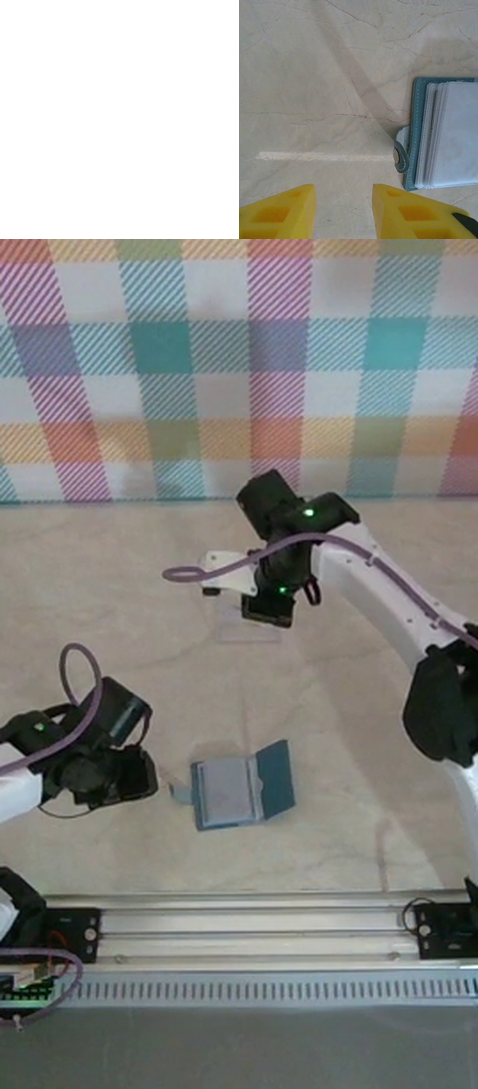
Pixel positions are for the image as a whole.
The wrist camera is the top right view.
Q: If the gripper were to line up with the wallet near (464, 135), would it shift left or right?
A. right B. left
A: A
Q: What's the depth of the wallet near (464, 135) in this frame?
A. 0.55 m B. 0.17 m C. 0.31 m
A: B
